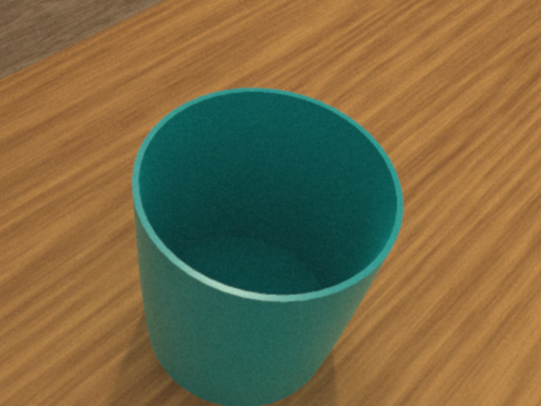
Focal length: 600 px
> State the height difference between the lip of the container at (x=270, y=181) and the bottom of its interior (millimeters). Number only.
101
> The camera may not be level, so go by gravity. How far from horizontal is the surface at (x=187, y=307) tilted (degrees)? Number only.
90
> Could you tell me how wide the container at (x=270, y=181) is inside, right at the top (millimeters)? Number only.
95
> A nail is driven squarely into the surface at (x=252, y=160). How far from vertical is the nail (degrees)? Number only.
90
